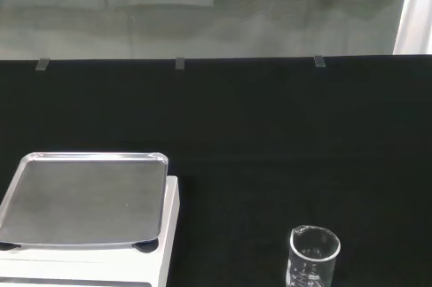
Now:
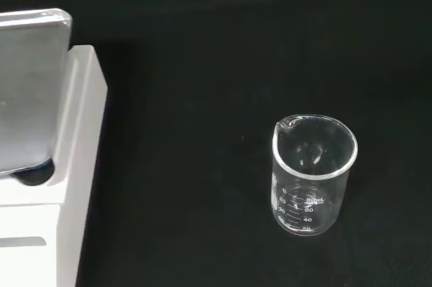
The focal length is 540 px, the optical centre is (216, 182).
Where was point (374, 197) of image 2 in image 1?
[352, 285]
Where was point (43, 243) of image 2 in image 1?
[150, 286]
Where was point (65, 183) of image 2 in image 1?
[162, 253]
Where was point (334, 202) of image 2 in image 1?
[326, 281]
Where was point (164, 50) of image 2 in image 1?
[217, 182]
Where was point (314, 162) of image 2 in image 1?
[314, 257]
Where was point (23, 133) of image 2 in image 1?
[142, 221]
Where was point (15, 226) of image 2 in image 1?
[133, 275]
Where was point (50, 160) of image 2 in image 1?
[156, 238]
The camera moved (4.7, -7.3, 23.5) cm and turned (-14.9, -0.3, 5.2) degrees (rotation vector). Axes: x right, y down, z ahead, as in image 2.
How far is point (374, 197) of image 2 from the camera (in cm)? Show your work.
Match in image 1: (352, 285)
Lens distortion: small
Without the rotation = (352, 285) rotated by (14.9, 0.3, -5.2) degrees = (356, 131)
Disparity in y = 131 - 197 = -66 px
Pixels from centre = 131 - 182 = -51 px
Depth = (focal length * move down - pixels from centre * move ahead) / disparity = (540 * (-7.3) - (-51) * 23.5) / (-66) = (-3942 - (-1198.5)) / (-66) = -2743.5 / (-66) = 41.6 cm
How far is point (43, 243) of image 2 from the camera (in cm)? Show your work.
Match in image 1: (150, 286)
Lens distortion: small
Without the rotation = (150, 286) rotated by (14.9, 0.3, -5.2) degrees = (157, 150)
Disparity in x = 157 - 43 = 114 px
Pixels from centre = 157 - 216 = -59 px
Depth = (focal length * move right - pixels from centre * move ahead) / disparity = (540 * 4.7 - (-59) * 23.5) / 114 = (2538 - (-1386.5)) / 114 = 3924.5 / 114 = 34.4 cm
